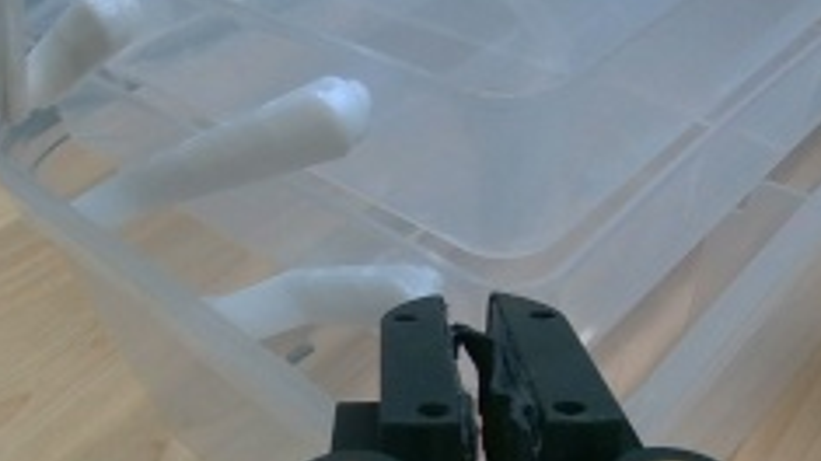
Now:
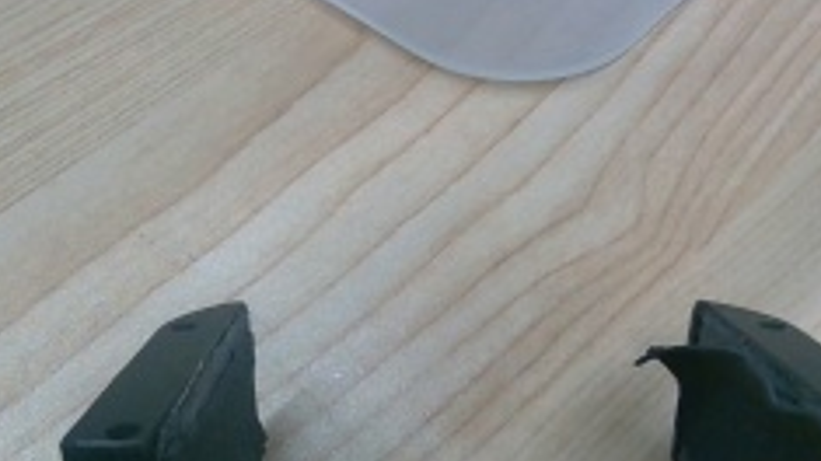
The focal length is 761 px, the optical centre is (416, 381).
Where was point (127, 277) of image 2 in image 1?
out of view
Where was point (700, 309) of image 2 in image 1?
on the gripper
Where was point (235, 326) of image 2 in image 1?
on the gripper
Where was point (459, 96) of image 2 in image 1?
out of view
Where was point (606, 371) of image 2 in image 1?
out of view
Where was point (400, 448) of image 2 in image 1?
out of view
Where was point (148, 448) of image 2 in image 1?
on the gripper
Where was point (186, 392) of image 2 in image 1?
on the gripper
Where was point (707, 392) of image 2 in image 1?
on the gripper
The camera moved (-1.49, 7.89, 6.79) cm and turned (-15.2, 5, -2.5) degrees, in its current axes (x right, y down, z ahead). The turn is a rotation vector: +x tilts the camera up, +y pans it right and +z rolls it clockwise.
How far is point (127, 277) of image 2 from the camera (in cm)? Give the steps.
Match in image 1: out of view, so can't triangulate
Depth by eye ≈ 12.3 cm
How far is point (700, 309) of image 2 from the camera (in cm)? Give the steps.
Match in image 1: it moves with the camera, so can't triangulate
Depth by eye ≈ 9.8 cm
